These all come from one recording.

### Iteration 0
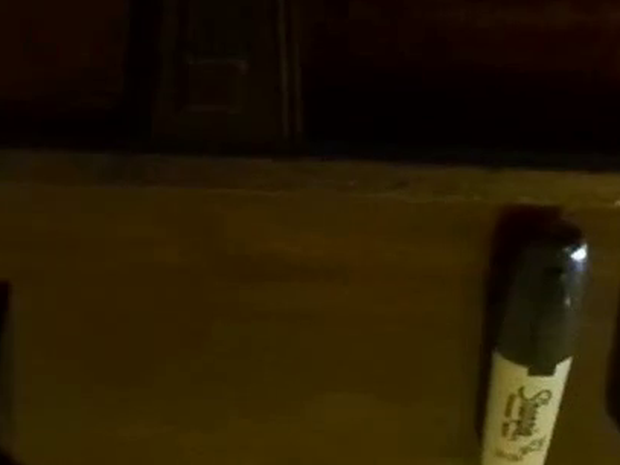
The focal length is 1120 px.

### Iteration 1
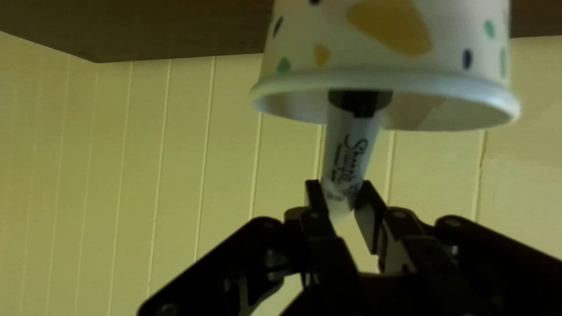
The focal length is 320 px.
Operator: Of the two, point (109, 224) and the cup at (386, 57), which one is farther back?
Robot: point (109, 224)
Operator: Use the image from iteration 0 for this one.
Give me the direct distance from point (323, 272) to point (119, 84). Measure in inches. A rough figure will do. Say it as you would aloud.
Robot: three inches
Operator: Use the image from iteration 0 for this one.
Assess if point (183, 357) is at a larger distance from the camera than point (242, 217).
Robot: yes
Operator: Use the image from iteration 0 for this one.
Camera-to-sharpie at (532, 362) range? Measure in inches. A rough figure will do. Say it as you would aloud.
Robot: thirteen inches
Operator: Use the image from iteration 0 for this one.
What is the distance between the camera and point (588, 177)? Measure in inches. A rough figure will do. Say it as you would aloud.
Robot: twelve inches
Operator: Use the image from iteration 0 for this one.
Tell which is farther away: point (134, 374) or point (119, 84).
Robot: point (134, 374)
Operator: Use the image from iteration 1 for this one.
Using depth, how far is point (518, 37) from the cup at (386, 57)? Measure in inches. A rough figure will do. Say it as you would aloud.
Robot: eleven inches
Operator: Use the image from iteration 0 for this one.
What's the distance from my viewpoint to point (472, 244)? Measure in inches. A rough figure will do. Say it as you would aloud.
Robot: twelve inches
